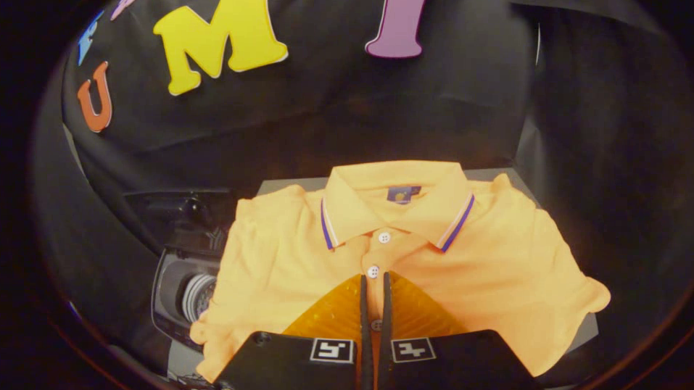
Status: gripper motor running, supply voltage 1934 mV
### I need to know: is the spot at (275, 251) over 50cm from the camera?
nope

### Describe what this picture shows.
A yellow-orange polo shirt lies on a grey surface in front of a gripper with amber fingers, with colourful letters on black fabric behind it.

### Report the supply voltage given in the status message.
The supply voltage is 1934 mV.

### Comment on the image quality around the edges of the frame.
The edges are dark and curved, as if seen through a wide-angle lens.

### From this vantage point, how far off is the orange polo shirt seen at (489, 259) (cm)?
18.3cm

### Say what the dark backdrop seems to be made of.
It seems to be made of black fabric.

